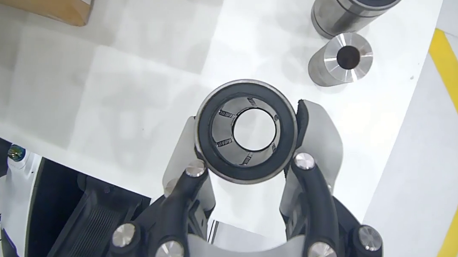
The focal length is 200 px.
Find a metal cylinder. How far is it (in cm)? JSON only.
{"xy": [345, 60], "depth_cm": 15.2}
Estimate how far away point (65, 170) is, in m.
0.533
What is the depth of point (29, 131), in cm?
21.9
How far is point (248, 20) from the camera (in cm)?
20.0
